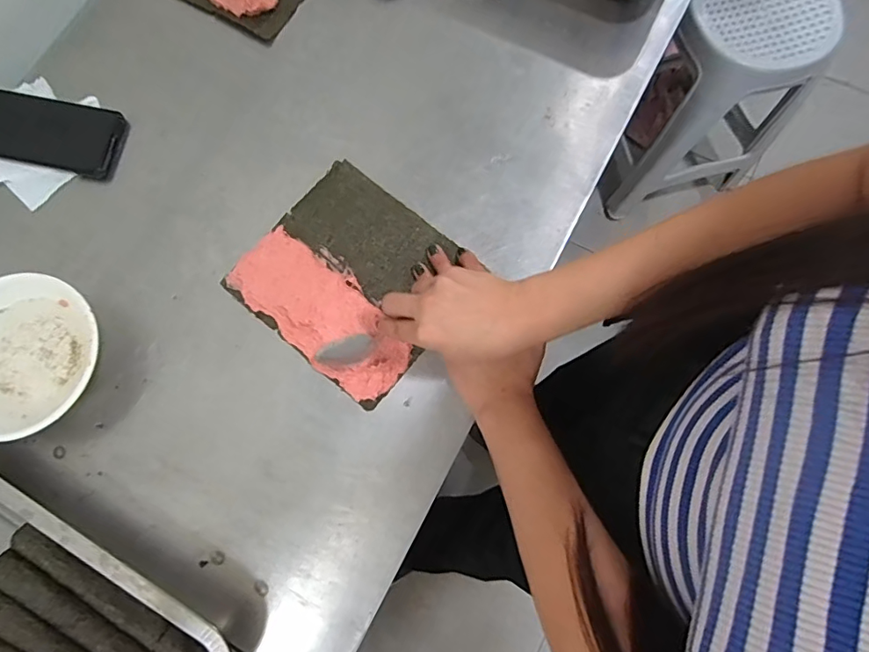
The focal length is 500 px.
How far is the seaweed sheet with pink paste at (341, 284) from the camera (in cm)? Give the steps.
Opposite edges: (267, 234), (418, 355)
True size ≈ 18.7 cm
Size in pixels = √((418 − 267)² + (355 − 234)²) = 193 px
Distance from the camera = focal length × true size / size in pixels = 500 × 18.7 / 193 = 48.4 cm
